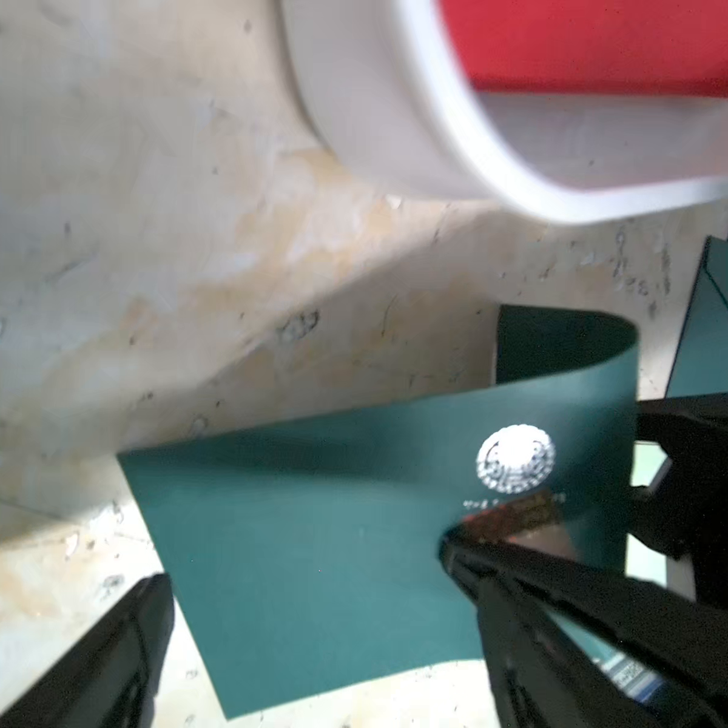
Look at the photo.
Compute the distance along the gripper's forward axis from the finger tips to the dark green rectangular paper envelope at [337, 536]. Answer in cm. Tell me briefly.
=> The dark green rectangular paper envelope at [337, 536] is 2.7 cm ahead.
